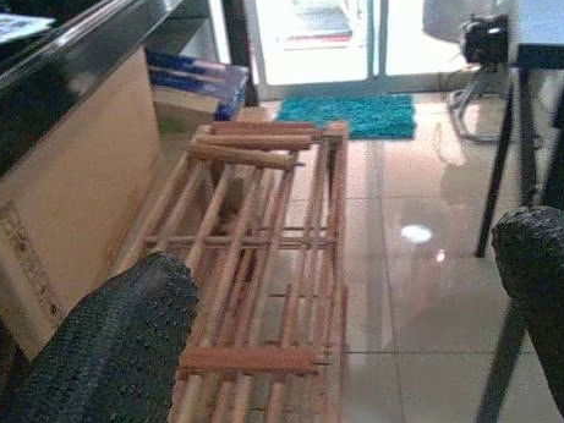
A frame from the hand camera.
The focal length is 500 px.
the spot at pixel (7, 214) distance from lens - 17.5 in
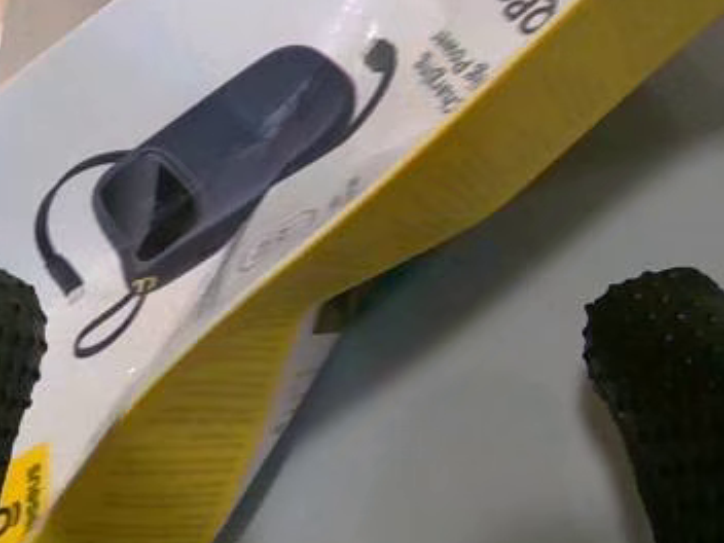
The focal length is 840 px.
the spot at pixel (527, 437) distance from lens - 5.4 in
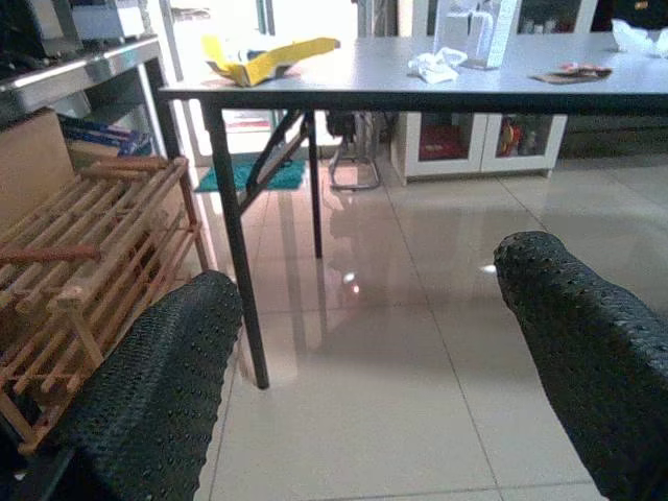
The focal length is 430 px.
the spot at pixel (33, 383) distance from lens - 30.0 in
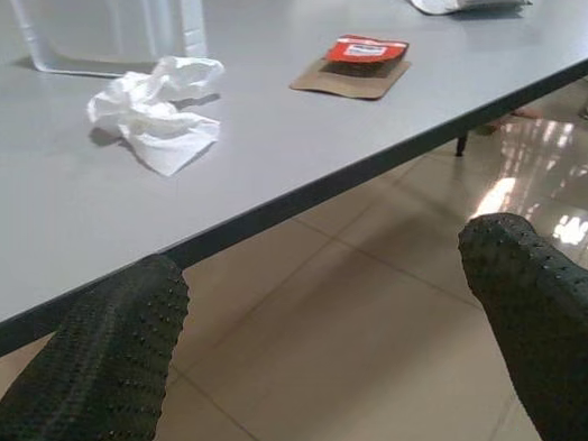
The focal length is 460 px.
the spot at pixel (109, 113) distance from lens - 11.1 in
